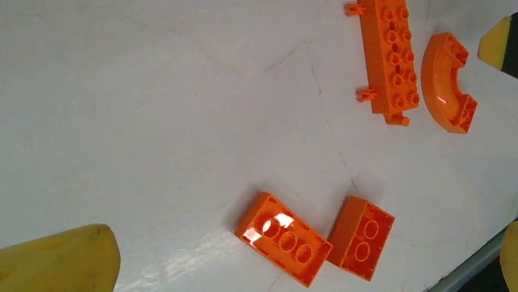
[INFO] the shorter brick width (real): 3.8 centimetres.
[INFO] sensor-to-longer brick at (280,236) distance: 23.9 centimetres.
